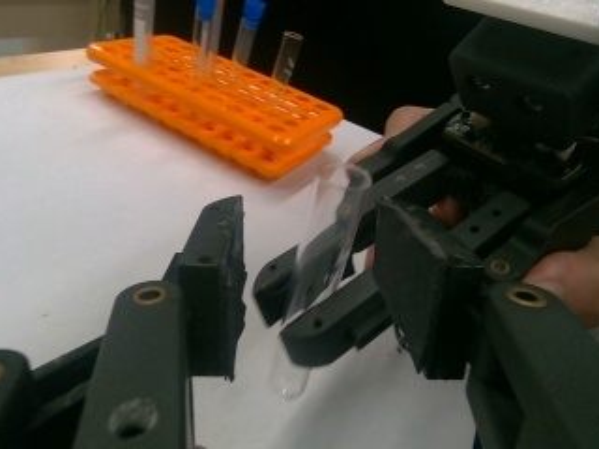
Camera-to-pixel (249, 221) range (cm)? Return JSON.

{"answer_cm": 31.2}

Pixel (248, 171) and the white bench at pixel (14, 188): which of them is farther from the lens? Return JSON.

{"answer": "pixel (248, 171)"}

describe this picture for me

A wrist-camera view shows black gripper jaws near a clear tube held by another black gripper, with a rack of tubes behind on a white surface.

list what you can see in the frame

An orange rack holding several tubes, a clear tube, black gripper fingers, a white work surface and part of a person's hand.

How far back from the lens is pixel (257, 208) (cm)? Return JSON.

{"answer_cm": 32.8}

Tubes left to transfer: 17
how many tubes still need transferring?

There are 17 tubes left to transfer.

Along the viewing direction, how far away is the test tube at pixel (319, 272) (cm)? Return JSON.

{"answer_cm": 13.3}

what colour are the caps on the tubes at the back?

Blue

